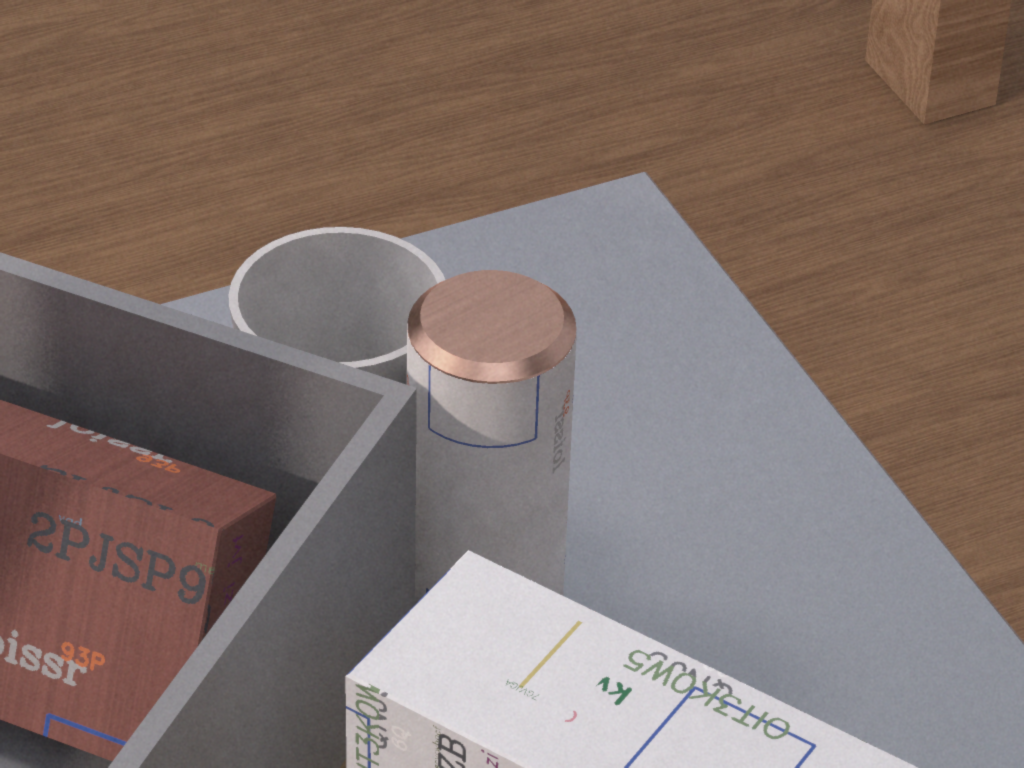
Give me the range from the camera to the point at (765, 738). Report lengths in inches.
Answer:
34.7 in
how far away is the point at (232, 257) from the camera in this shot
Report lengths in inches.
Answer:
91.8 in
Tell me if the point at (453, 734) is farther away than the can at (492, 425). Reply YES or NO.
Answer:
NO
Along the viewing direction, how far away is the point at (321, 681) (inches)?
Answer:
40.7 in
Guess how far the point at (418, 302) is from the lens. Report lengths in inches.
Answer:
41.2 in
